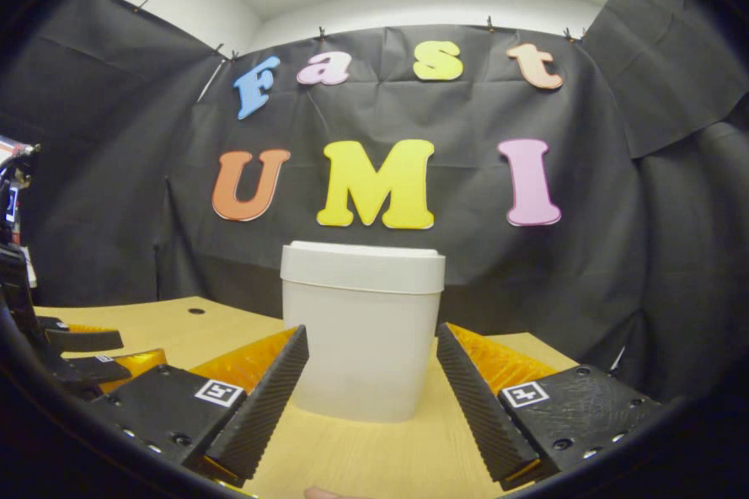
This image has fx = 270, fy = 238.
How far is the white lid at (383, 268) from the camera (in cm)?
30.3
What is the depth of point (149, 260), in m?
0.793
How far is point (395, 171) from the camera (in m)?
0.808
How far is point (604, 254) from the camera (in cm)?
58.5
